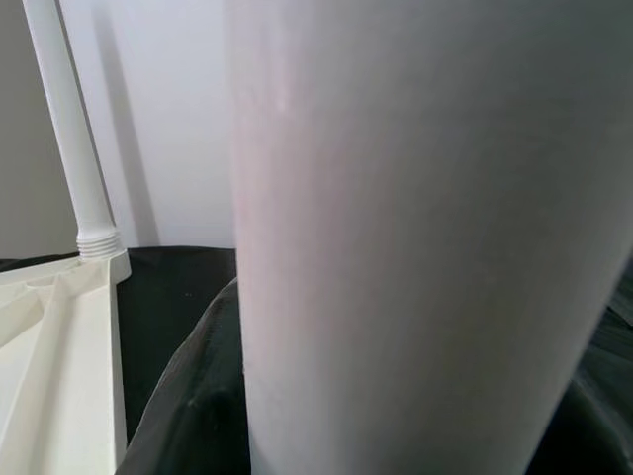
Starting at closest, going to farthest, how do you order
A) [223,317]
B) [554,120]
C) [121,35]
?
[554,120] → [223,317] → [121,35]

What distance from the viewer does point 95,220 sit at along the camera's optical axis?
53.8cm

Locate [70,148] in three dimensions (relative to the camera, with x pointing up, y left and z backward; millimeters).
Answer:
(107, 320, -519)

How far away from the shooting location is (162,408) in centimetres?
5.7

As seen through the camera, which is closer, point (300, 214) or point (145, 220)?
point (300, 214)

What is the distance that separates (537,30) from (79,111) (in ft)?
1.93

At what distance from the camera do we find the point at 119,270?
22.35 inches

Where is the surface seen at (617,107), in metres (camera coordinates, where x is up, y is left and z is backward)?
(0.014, -0.035, -0.046)

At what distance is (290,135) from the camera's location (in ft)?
0.16

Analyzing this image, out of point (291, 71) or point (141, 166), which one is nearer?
point (291, 71)

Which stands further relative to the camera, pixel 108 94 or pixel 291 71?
pixel 108 94

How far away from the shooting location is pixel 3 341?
0.44 metres

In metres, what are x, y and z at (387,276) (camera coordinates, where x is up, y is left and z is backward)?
(-0.006, -0.009, -0.052)

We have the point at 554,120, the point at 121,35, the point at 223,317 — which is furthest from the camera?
the point at 121,35

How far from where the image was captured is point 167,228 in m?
0.60

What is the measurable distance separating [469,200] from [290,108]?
0.02 m

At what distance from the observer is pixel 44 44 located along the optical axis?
0.47 m

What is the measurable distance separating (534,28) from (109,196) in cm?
64.8

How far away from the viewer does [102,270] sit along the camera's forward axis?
53.7 centimetres

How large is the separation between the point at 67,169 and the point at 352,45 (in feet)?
1.94

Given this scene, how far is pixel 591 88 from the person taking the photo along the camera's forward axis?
0.04 m

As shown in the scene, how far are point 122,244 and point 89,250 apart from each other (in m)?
0.06
